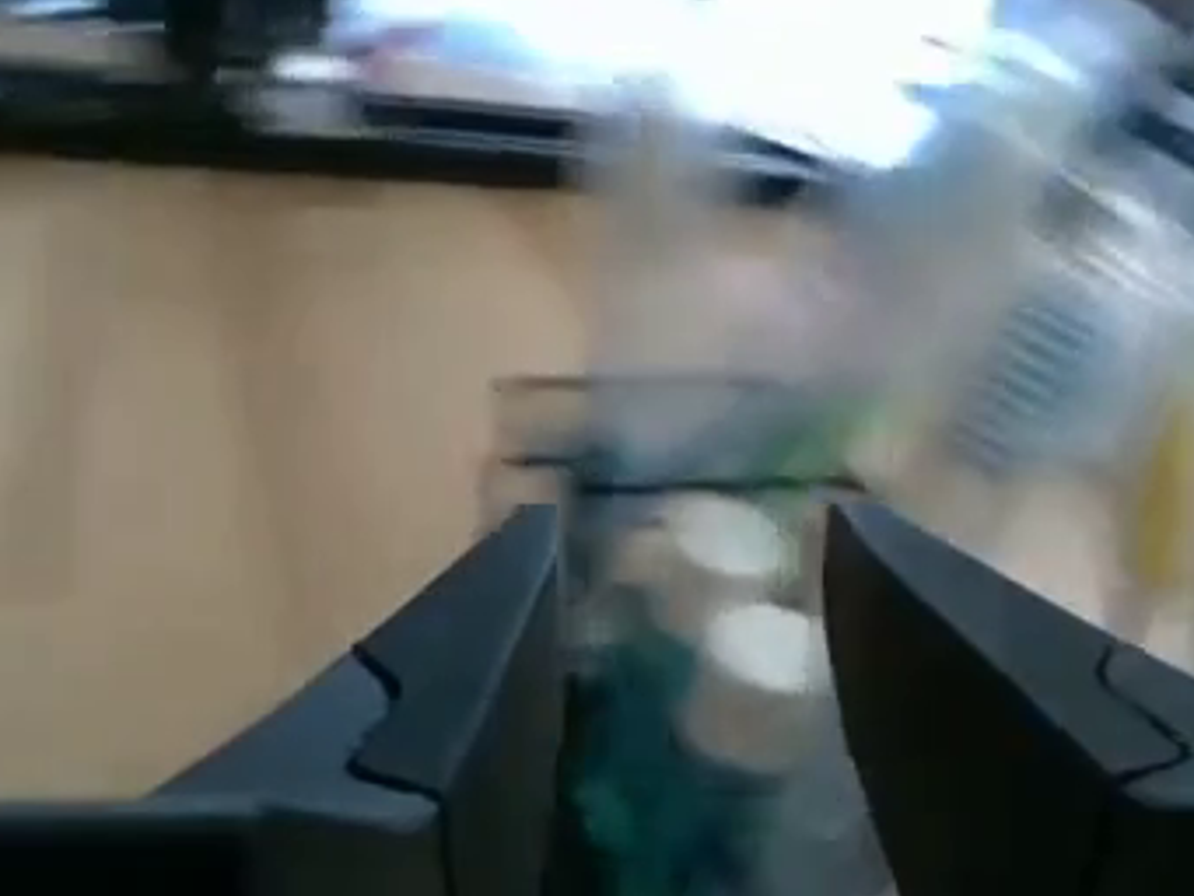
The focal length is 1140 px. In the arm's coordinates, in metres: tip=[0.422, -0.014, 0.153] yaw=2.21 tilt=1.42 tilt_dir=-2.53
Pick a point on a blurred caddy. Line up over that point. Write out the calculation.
Blurred caddy: at (684, 572)
Going straight down, the gripper lands: below the image
Offset right in the image ≈ 0.015 m
Offset up in the image ≈ 0.081 m
Image right, in the arm's axes = (cos(yaw), sin(yaw)) = (cos(2.21), sin(2.21)) = (-0.597, 0.803)
Image up, in the arm's axes = (-sin(yaw), cos(yaw)) = (-0.803, -0.597)
Move = offset right * image right + offset up * image up = 0.015 * (-0.597, 0.803) + 0.081 * (-0.803, -0.597) = (-0.074, -0.036) m
Target = tip + move = (0.422, -0.014) + (-0.074, -0.036) = (0.348, -0.050) m
Length of the move = sqrt((-0.074)^2 + (-0.036)^2) = 0.082 m
Lined up already (within 0.02 m)? 0.082 >= 0.02, so no
